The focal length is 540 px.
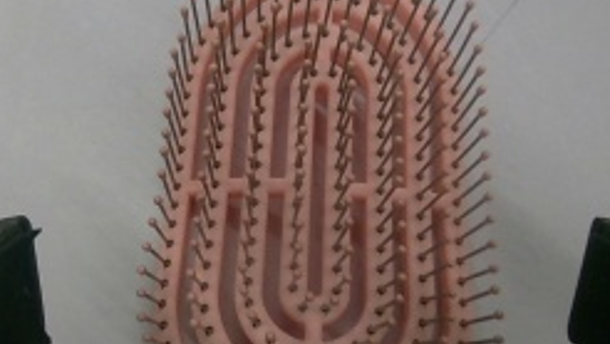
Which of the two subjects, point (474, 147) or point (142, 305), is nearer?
point (142, 305)

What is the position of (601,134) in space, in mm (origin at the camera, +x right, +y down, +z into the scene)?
(78, -9, 151)

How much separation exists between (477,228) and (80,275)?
97 mm

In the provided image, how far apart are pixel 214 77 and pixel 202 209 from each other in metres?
0.034

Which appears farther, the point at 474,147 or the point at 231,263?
the point at 474,147

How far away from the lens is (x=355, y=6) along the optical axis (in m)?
0.143

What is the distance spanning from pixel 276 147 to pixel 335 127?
0.015 meters

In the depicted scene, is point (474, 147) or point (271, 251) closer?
point (271, 251)

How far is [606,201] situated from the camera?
0.143 m

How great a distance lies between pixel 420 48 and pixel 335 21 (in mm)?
23

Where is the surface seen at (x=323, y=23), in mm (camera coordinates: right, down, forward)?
(4, -37, 140)

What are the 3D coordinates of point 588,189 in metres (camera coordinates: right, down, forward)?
(0.072, 0.005, 0.144)

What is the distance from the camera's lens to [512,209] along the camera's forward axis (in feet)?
0.461

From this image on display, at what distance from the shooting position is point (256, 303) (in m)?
0.115

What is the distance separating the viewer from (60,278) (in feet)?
0.412

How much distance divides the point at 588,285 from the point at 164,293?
0.083 meters

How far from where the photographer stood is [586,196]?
0.143 meters

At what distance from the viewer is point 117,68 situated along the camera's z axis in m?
0.149

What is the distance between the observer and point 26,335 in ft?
0.246

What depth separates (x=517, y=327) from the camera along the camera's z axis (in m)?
0.129

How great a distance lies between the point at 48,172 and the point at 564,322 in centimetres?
13.3
